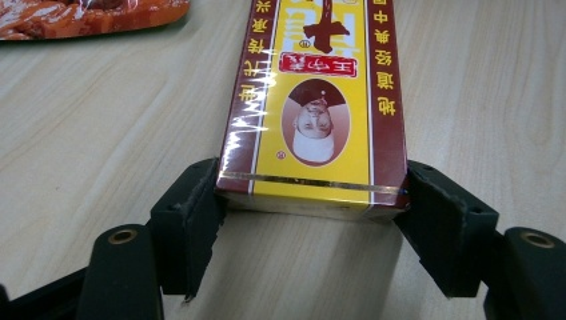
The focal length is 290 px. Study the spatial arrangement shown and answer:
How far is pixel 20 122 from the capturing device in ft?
0.398

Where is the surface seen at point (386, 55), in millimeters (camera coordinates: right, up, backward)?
(34, 34, -95)

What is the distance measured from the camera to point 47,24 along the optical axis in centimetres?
13.5

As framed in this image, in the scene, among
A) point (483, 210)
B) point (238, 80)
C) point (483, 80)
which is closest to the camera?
point (483, 210)

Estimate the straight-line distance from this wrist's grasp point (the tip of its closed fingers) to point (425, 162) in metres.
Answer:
0.048

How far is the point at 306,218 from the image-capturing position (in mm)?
107

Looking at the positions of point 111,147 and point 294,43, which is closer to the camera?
point 294,43

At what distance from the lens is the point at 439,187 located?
0.071m

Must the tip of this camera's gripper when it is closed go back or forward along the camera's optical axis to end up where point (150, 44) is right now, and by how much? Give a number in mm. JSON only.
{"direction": "forward", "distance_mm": 25}

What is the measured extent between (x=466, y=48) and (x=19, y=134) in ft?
0.669

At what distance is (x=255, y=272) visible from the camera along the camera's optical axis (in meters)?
0.099

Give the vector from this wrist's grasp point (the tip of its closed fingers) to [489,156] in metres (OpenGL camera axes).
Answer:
(0.074, 0.009, -0.004)

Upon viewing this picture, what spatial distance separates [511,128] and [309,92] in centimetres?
9.6

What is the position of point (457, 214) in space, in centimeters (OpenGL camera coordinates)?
(3.9, -1.2, -6.4)

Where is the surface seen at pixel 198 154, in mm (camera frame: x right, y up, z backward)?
(-34, 3, -116)

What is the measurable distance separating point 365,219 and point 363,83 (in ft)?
0.152

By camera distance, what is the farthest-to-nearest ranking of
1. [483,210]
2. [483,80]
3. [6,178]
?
[483,80] → [6,178] → [483,210]

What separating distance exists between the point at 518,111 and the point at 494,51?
3.4 cm

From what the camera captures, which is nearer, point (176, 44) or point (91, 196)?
point (91, 196)

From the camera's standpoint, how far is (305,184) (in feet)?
0.260

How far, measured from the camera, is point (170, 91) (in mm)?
128

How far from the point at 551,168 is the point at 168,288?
145 millimetres

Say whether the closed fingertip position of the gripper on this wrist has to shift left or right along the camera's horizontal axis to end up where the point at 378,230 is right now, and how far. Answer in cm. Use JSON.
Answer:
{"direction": "right", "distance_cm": 2.5}

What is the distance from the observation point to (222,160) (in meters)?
0.080

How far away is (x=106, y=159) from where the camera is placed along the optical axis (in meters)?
0.115

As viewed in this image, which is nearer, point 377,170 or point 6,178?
point 377,170
